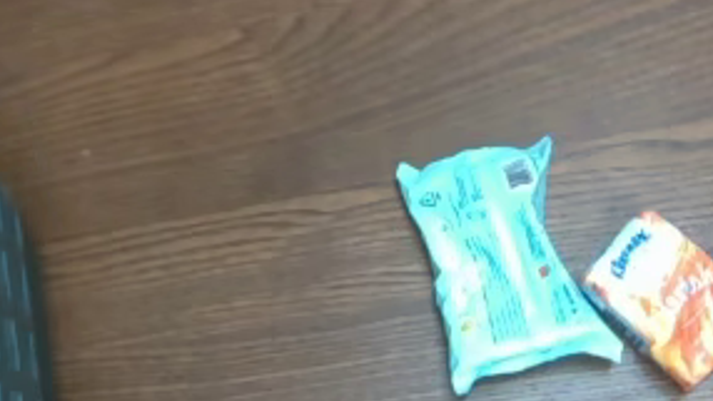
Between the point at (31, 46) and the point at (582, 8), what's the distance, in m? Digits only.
0.350
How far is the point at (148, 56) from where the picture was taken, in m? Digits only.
0.515
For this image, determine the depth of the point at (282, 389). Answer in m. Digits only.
0.423
